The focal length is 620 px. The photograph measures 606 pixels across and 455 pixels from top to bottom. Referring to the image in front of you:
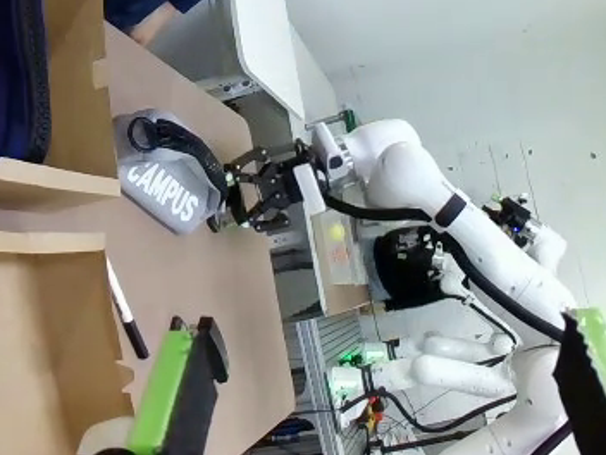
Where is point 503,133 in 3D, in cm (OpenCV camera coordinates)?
(115.2, -53.2, 343.3)

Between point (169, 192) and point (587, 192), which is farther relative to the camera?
point (587, 192)

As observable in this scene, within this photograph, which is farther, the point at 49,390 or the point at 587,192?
the point at 587,192

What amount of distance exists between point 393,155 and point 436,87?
2.819m

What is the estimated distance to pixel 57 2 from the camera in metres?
0.576

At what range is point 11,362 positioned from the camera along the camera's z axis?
471mm

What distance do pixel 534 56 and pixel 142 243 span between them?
337.4cm

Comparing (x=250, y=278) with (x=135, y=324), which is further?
(x=250, y=278)

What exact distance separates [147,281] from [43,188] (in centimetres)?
30.9

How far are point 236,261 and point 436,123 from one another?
275.8 centimetres

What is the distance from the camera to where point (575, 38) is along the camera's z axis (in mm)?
3480

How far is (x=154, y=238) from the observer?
771mm

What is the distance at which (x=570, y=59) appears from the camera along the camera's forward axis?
11.338 ft

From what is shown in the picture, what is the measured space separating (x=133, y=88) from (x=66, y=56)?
0.677 ft

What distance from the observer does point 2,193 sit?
0.443 metres

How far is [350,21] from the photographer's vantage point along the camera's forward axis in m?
3.313

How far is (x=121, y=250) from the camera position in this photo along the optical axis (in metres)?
0.688

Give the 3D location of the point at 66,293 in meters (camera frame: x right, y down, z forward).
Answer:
(-0.208, 0.060, 0.520)

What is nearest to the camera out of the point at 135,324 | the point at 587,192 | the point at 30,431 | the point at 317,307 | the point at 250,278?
the point at 30,431

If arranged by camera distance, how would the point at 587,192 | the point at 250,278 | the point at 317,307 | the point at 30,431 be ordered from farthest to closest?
the point at 587,192
the point at 317,307
the point at 250,278
the point at 30,431

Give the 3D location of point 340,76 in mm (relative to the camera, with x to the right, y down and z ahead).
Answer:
(223, -928, 3771)

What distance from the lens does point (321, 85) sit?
2.484m

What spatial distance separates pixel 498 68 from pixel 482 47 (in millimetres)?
170
